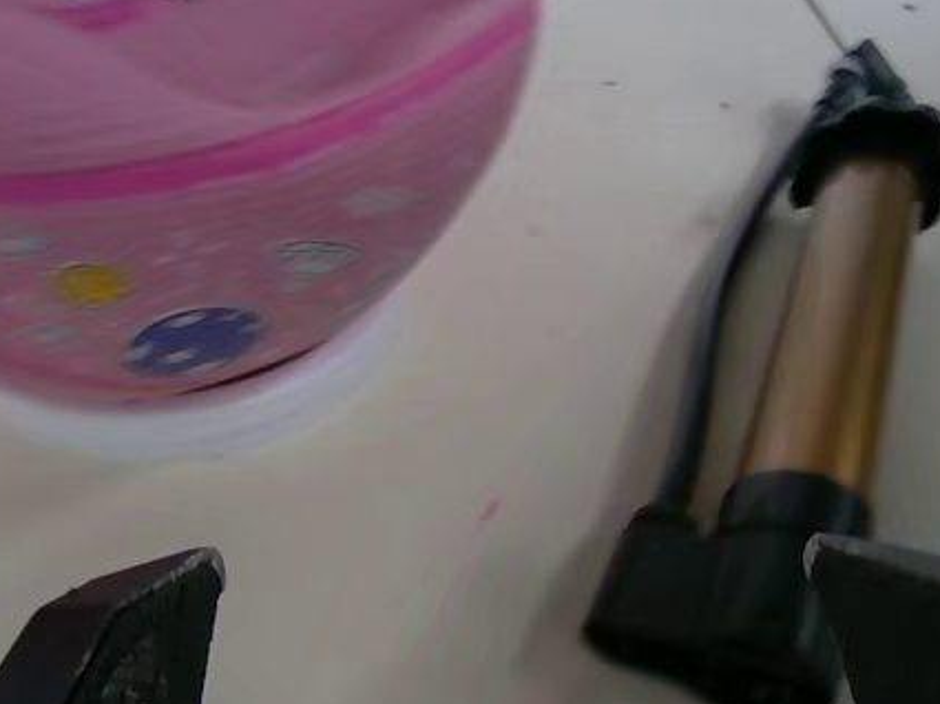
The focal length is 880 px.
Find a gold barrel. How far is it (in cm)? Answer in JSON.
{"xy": [826, 384], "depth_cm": 18.4}
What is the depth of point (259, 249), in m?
0.136
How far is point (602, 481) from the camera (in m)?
0.193
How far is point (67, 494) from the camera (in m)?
0.179
